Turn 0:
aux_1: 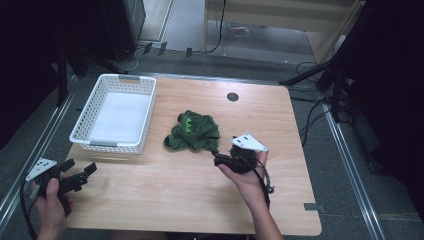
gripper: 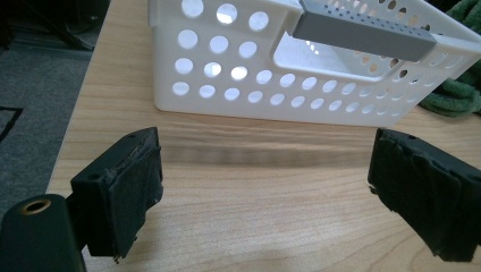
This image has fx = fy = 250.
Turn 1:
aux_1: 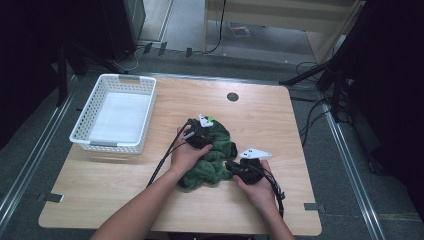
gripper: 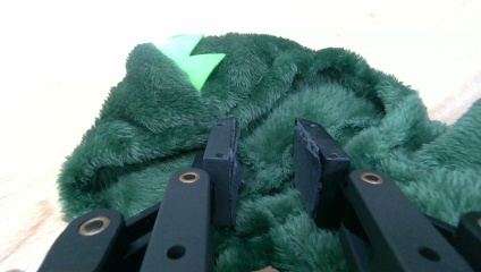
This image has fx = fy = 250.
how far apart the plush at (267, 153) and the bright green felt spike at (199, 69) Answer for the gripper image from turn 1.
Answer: 4.2 centimeters.
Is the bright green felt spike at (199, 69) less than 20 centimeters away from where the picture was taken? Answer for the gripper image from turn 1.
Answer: Yes.
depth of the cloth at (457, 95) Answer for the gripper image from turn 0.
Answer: 25.8 centimeters.
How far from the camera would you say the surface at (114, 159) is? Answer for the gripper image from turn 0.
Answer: 6.8 centimeters.
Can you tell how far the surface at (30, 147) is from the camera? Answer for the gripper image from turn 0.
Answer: 75.8 centimeters.
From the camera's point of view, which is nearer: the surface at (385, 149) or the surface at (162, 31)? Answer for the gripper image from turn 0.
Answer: The surface at (385, 149).
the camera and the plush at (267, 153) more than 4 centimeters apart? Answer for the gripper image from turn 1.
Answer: Yes.
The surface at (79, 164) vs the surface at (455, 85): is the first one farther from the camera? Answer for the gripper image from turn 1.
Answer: No.
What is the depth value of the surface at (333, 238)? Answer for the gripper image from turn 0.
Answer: 13.0 centimeters.
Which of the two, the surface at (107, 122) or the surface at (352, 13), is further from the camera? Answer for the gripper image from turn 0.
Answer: The surface at (107, 122).
